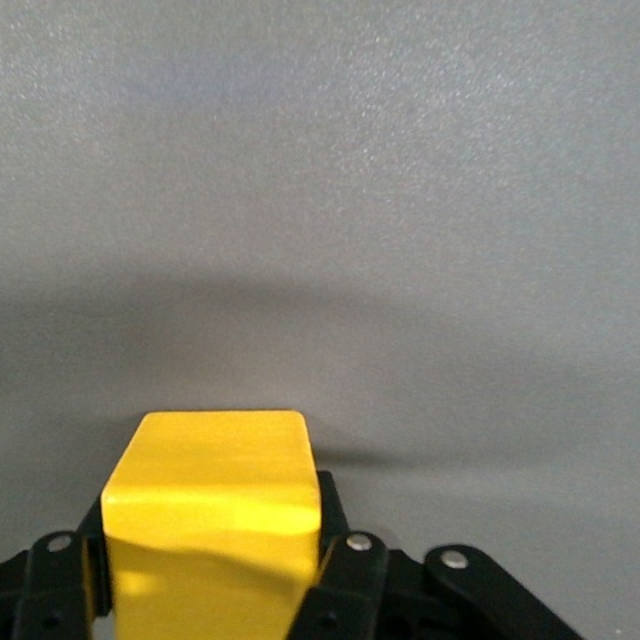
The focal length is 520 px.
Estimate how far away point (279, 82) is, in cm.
14.6
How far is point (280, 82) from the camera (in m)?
0.146
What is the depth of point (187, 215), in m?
0.153
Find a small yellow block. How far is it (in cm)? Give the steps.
Location: (212, 503)
Edges: (104, 525), (319, 525)
Span in the image = 319 - 104 = 215 px
True span ~ 4.9 cm
Distance = focal length * true span / span in the image = 520 * 4.9 / 215 = 11.9 cm
